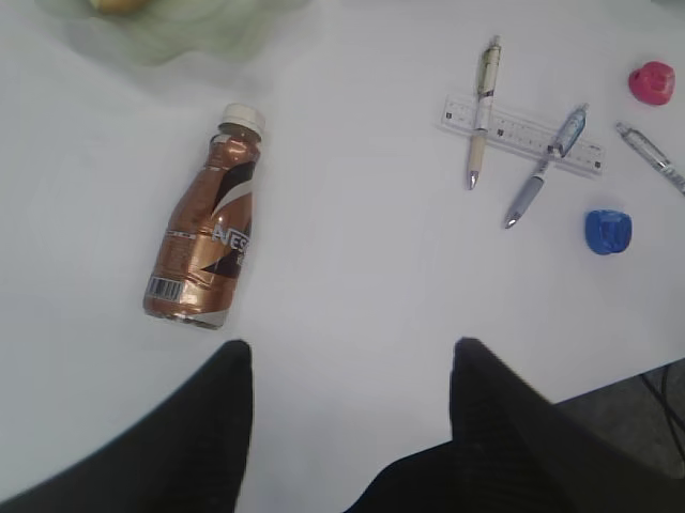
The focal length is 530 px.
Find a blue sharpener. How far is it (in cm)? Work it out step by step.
Position in the image: (608, 230)
Edge pixels: (608, 210), (608, 254)
Apparent size = 254 - 210 = 44 px
Physical size ≈ 4.0 cm
Depth = focal length · physical size / apparent size = 530 · 4.0 / 44 = 48.2 cm
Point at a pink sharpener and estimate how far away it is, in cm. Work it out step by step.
Position in the image: (651, 81)
Edge pixels: (651, 61), (651, 105)
Apparent size = 105 - 61 = 44 px
Physical size ≈ 4.1 cm
Depth = focal length · physical size / apparent size = 530 · 4.1 / 44 = 49.4 cm
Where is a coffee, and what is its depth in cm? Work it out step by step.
Position in the image: (211, 232)
Edge pixels: (181, 320), (241, 112)
Apparent size = √((241 - 181)² + (320 - 112)²) = 216 px
Physical size ≈ 15.6 cm
Depth = focal length · physical size / apparent size = 530 · 15.6 / 216 = 38.3 cm
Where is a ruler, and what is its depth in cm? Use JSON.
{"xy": [522, 135], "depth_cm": 47.8}
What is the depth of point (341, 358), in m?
0.420
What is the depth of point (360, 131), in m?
0.452
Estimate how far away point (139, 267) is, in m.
0.397
